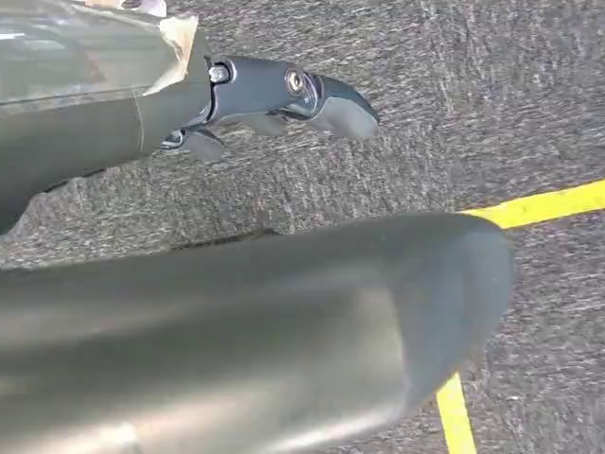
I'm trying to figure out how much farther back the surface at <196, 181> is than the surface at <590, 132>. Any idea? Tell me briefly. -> That's about 14.0 cm.
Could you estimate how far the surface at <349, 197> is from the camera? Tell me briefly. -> 55.2 cm, roughly.
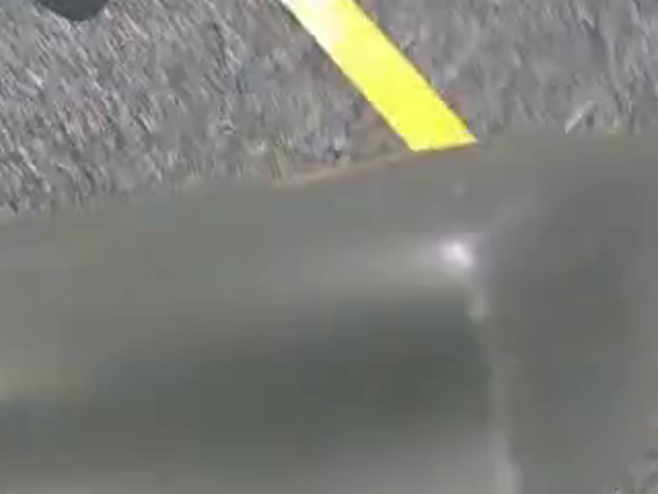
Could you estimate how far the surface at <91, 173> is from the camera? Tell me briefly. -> 56.3 cm, roughly.
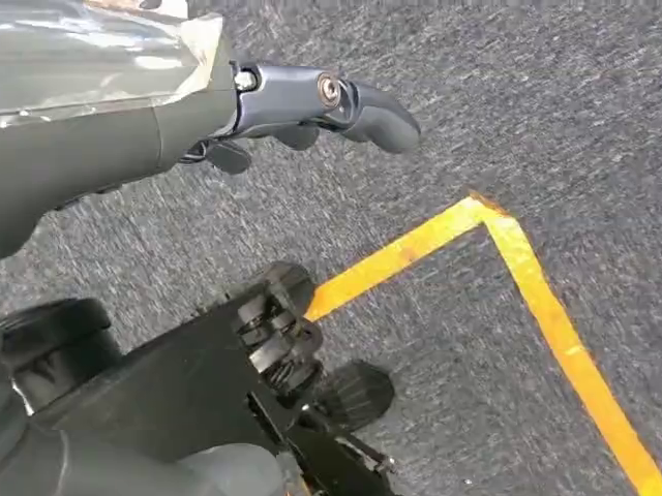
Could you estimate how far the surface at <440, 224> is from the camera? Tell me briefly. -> 55.3 cm, roughly.
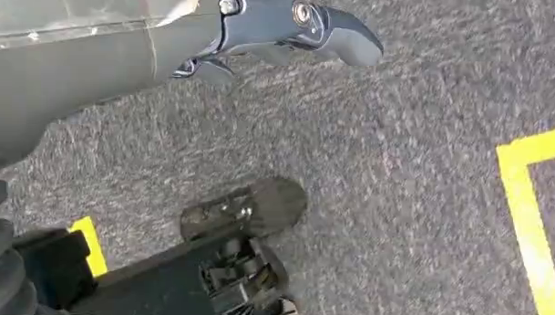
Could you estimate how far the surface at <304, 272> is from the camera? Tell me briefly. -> 57.4 cm, roughly.
